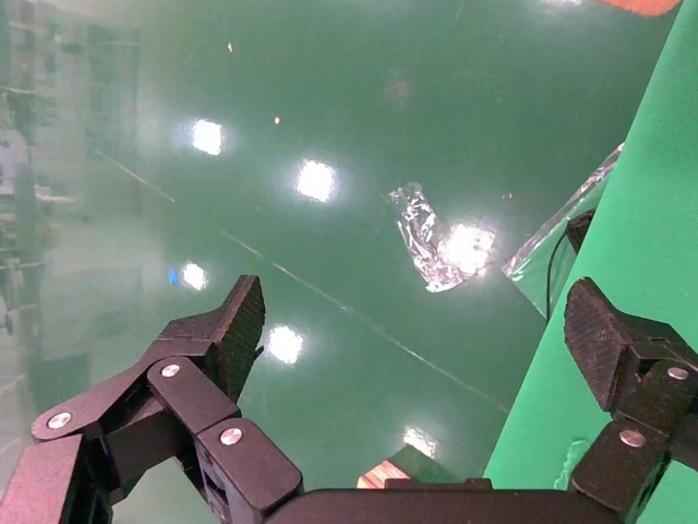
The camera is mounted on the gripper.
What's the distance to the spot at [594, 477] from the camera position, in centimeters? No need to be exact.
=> 7 cm.
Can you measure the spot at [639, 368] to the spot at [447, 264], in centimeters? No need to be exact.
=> 22 cm.
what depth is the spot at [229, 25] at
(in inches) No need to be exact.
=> 19 in.
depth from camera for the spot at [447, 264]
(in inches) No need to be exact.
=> 13 in.
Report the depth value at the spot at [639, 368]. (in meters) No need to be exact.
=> 0.11 m.
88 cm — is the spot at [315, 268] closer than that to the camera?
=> Yep.
